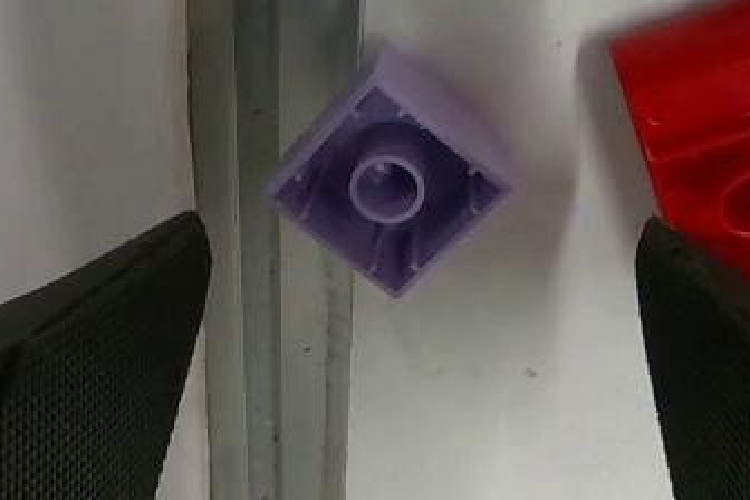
<question>After mirroring the image left-to-right, would the purple brick seen at <389, 172> sit to the right or left of the red brick seen at <735, 148>?</question>
<answer>right</answer>
<question>If the gripper moved right, as seen from its wrist camera, would that carry it toward the red brick seen at <735, 148>?</question>
<answer>yes</answer>
